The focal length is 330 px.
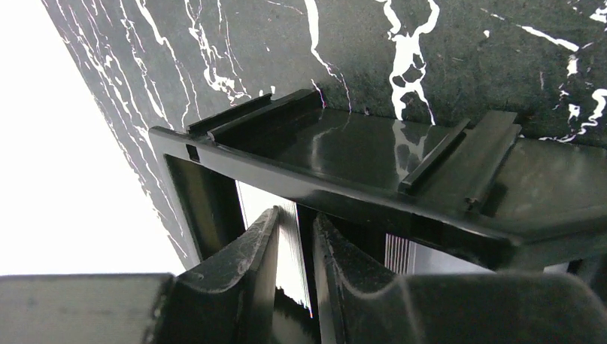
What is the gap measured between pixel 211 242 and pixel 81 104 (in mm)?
362

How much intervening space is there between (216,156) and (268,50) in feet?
0.31

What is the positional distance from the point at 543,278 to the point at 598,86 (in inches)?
4.09

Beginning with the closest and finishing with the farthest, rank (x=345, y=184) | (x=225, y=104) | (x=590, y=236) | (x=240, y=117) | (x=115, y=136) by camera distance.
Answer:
(x=590, y=236)
(x=345, y=184)
(x=240, y=117)
(x=225, y=104)
(x=115, y=136)

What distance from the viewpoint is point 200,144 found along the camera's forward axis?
0.389ft

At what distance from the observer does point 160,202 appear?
0.40 m

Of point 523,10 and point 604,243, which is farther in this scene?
point 523,10

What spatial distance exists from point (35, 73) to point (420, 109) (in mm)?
451

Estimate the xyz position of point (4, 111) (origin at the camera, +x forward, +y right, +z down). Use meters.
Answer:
(0.362, -0.340, -0.069)

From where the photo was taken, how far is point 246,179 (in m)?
0.11

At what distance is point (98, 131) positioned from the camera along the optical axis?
0.42m

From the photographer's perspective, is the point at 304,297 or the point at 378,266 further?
the point at 304,297

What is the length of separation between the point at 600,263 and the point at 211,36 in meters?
0.21

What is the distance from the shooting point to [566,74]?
106 millimetres

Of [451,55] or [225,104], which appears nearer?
[451,55]

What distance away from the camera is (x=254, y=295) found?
0.238ft

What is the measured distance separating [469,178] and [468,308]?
6.0 cm

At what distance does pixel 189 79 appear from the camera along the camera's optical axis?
0.24 meters

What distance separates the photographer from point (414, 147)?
0.12m

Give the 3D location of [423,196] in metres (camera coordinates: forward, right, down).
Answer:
(0.079, 0.029, 0.006)

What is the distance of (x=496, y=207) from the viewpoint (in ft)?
0.26

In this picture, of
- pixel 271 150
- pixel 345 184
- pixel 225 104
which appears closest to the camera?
pixel 345 184

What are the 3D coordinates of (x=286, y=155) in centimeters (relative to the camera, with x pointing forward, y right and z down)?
(11.6, -0.6, -0.6)
